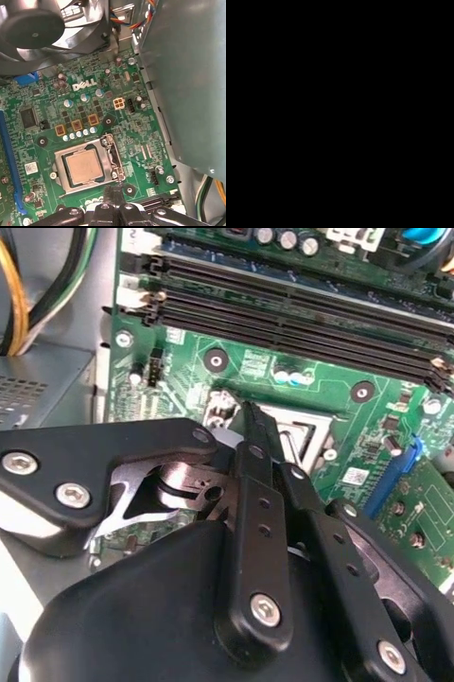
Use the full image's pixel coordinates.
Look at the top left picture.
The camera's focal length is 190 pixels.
Query: Less than 80 mm between the lens and the small silvery-grey square cpu at (86, 168)? (Y/N)
Result: N
Query: Using depth, how far is pixel (165, 118) from the small silvery-grey square cpu at (86, 168)?
Result: Around 100 mm.
Query: Give an estimate of the distance between pixel (65, 168) and pixel (200, 108).
Result: They're about 141 mm apart.
Query: What's the z-distance of pixel (90, 125) from the camera?
Result: Somewhere near 199 mm.
Query: Please give distance of pixel (30, 170) from pixel (70, 30).
Result: About 148 mm.
Query: Pixel (165, 118) is it farther from camera than pixel (70, 30)? (Y/N)
Result: Y
Query: Is pixel (30, 170) more distant from the camera than 100 mm? (Y/N)
Result: Y
Query: between pixel (82, 193) and pixel (200, 108) which is further from camera
Result: Pixel (82, 193) lies farther out.
